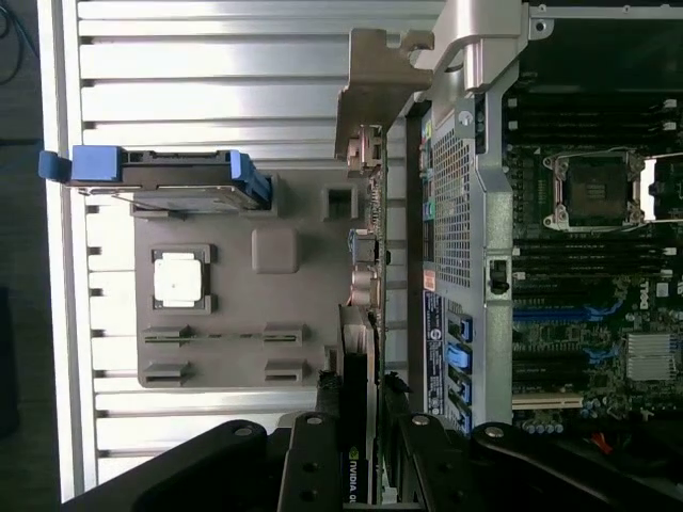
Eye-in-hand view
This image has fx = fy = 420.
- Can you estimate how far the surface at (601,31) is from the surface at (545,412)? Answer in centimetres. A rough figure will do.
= 32
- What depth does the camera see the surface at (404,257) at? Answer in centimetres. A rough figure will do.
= 41
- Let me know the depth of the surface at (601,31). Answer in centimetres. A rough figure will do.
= 26
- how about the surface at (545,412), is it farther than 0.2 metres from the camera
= Yes.
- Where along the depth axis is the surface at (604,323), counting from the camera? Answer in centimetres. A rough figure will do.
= 40
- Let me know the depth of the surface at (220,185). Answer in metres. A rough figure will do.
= 0.25
